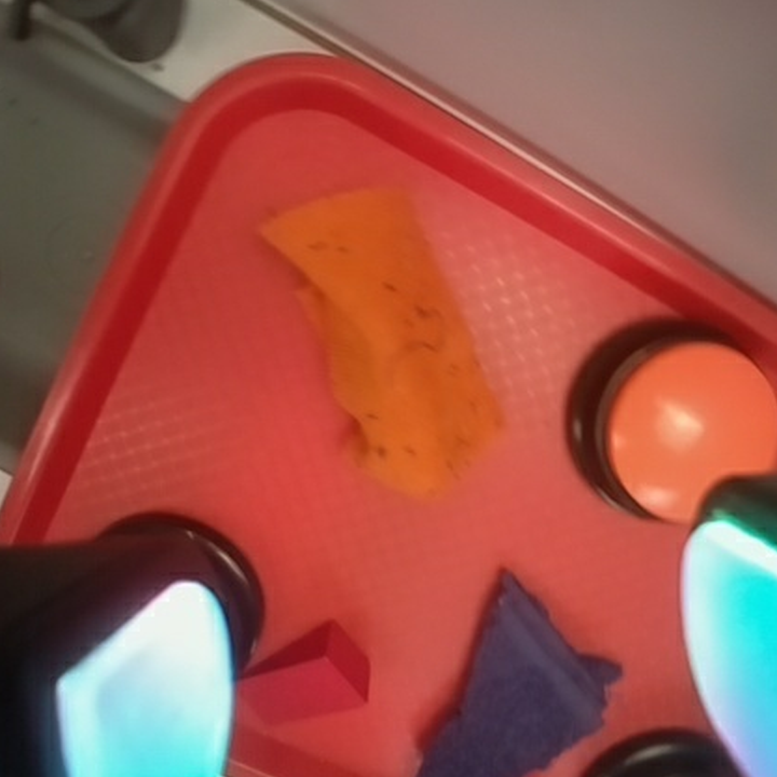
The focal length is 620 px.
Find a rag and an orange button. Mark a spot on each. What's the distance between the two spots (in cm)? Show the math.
Rag: pixel (386, 340), depth ≈ 20.2 cm
Orange button: pixel (690, 429), depth ≈ 24.2 cm
Gap in the image plane ≈ 12.1 cm
Depth gap = 24.2 − 20.2 = 4.0 cm
Total distance = √(gap in the image plane² + depth gap²) = √(12.1² + 4.0²) = 12.7 cm
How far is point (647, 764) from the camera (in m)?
0.287
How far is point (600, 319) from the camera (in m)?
0.264
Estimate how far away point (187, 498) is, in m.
0.256
